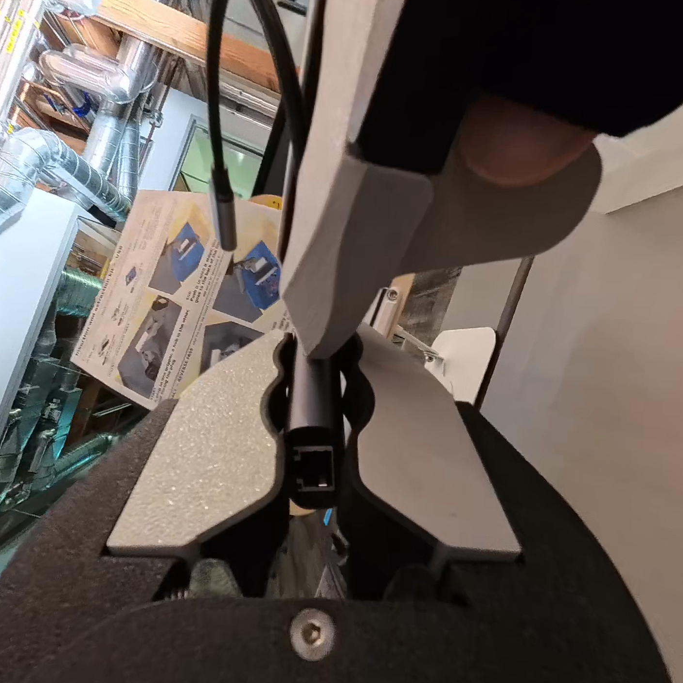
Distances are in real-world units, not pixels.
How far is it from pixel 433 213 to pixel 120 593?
0.261 feet

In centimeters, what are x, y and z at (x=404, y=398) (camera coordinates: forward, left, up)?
(9.6, -1.5, -1.4)

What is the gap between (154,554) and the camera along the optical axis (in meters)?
0.06

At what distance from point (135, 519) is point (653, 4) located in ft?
0.33

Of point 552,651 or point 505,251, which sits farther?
point 505,251

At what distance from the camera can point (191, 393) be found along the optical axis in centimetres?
9.3

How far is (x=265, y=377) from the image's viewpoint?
101 mm

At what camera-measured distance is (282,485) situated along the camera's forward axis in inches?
2.83

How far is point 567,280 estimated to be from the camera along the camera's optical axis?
1.288 feet

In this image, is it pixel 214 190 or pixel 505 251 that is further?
pixel 214 190

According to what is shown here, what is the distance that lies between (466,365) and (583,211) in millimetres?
437

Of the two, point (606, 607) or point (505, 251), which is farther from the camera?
point (505, 251)

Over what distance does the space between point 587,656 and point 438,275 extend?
285.8 cm

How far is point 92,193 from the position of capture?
2792 millimetres

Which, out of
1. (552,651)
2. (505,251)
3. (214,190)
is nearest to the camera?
(552,651)

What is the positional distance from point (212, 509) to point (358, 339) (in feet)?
0.22

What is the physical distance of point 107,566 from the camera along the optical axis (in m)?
0.06

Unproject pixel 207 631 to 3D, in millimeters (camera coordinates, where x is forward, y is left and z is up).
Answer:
(46, 17, -36)

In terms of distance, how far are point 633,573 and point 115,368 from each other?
21.89 inches

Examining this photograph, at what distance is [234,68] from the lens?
2.71 m

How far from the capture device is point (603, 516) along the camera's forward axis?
265 millimetres

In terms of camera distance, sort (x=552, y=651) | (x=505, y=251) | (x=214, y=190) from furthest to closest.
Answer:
(x=214, y=190) → (x=505, y=251) → (x=552, y=651)

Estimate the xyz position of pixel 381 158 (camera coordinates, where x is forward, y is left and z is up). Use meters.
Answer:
(0.058, -0.005, 0.026)
